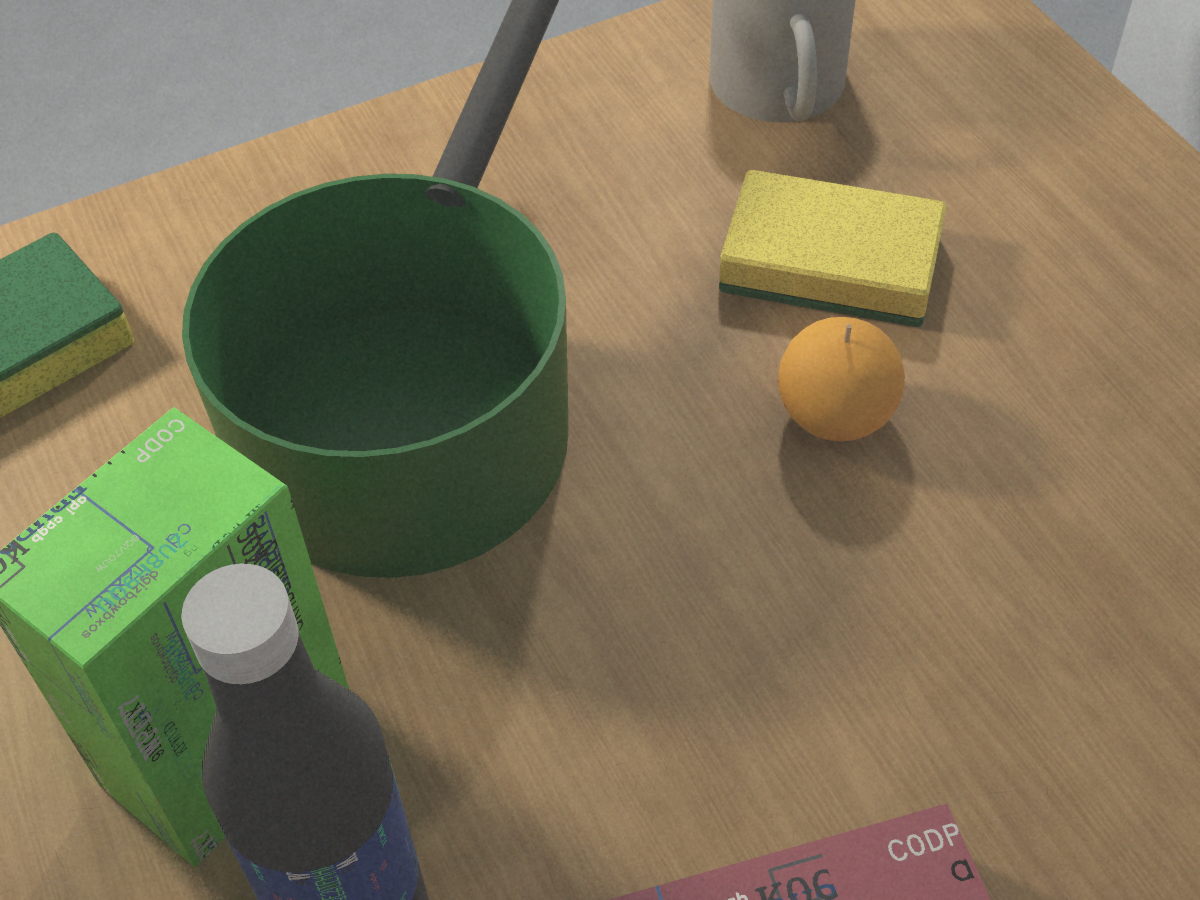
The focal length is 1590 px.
Quick one: depth of the pot seen at (396,348), in millimeters? Answer: 810 millimeters
How far back from the lens is the bottle seen at (293,754), in millimeters? Answer: 486 millimeters
Distance between the bottle seen at (293,754) and the pot seen at (396,348) please
In millimeters, please. Answer: 355 millimeters
How far is the sponge seen at (832,247) to the mug seen at (780,56), in millimeters? Answer: 131 millimeters
Camera-to-mug seen at (780,56) range, in millimeters? Answer: 877 millimeters
How far into the scene is point (212,839), counting from the camera, in millimeters? Answer: 645 millimeters
Is point (1075,1) nearer the camera than the sponge seen at (832,247), or is it the reverse? Answer: the sponge seen at (832,247)
